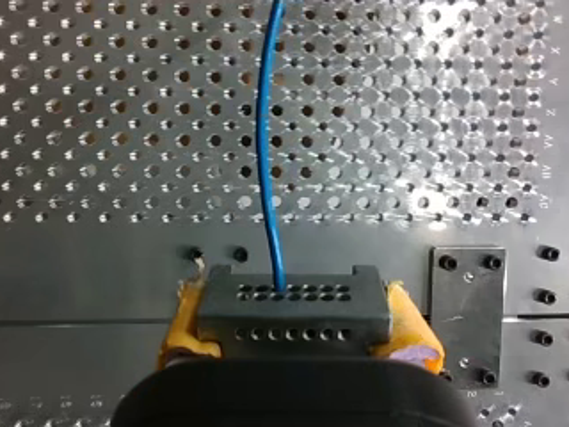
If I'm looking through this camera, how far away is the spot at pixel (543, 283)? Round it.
15 inches
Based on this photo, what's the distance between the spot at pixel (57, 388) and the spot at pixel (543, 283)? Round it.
13 inches
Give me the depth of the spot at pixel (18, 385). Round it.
14 inches
